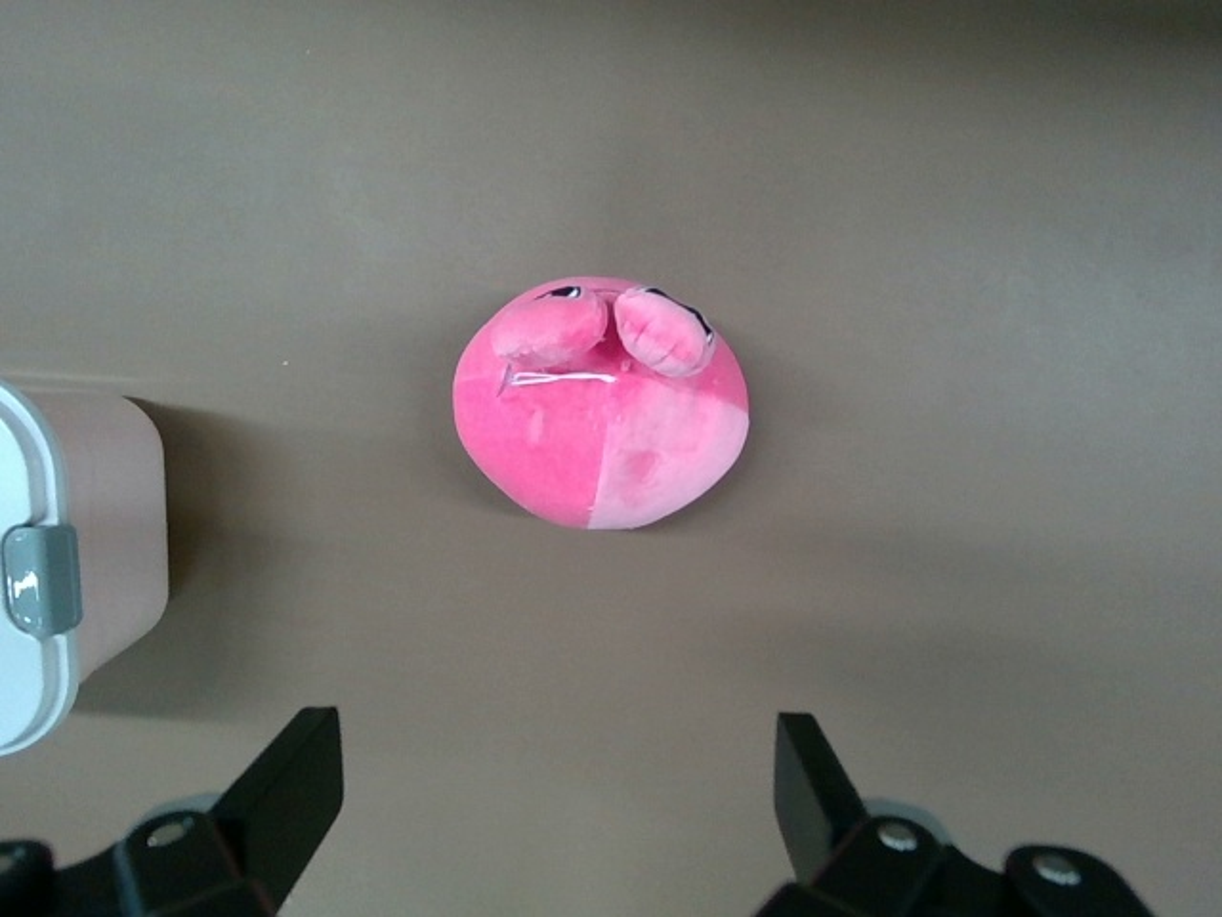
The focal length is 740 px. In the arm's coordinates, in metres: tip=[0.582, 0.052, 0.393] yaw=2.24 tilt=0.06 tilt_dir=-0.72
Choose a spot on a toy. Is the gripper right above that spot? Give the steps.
Toy: pixel (602, 402)
Spot straight below the gripper: (618, 503)
Error right in the picture ≈ -0.007 m
Error up in the picture ≈ 0.060 m
Picture right, in the arm's axes = (cos(yaw), sin(yaw)) = (cos(2.24), sin(2.24)) = (-0.620, 0.784)
Picture up, in the arm's axes = (-sin(yaw), cos(yaw)) = (-0.784, -0.620)
Move = error right * picture right + error up * picture up = -0.007 * (-0.620, 0.784) + 0.060 * (-0.784, -0.620) = (-0.043, -0.043) m
Target = tip + move = (0.582, 0.052) + (-0.043, -0.043) = (0.539, 0.009) m
Distance to move = sqrt((-0.043)^2 + (-0.043)^2) = 0.061 m
Lined up (within 0.02 m)? 0.061 >= 0.02, so no
